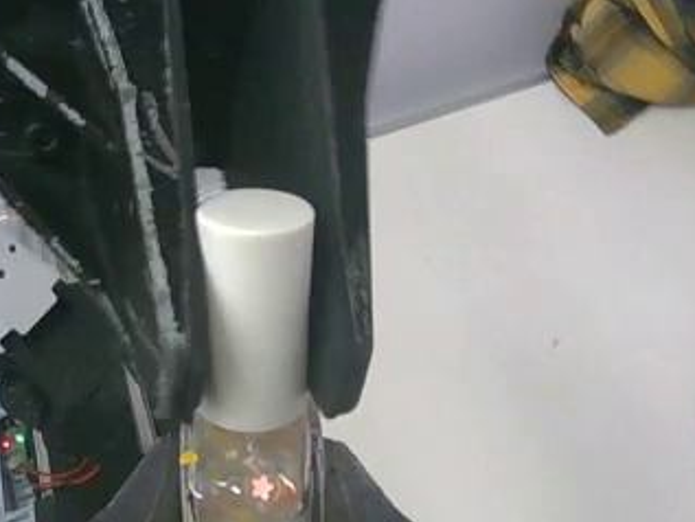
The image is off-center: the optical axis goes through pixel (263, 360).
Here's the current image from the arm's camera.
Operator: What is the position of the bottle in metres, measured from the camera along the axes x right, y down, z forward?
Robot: -0.001, 0.012, 0.121
